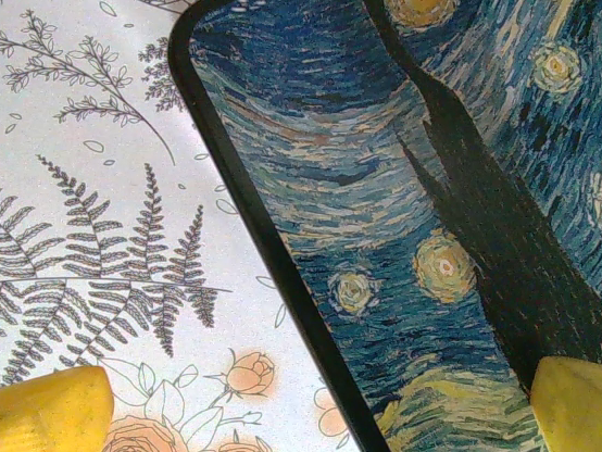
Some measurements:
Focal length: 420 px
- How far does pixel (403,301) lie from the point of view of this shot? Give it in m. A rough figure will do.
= 0.09
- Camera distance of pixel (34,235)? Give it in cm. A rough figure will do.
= 17
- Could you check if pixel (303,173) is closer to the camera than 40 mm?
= Nope.
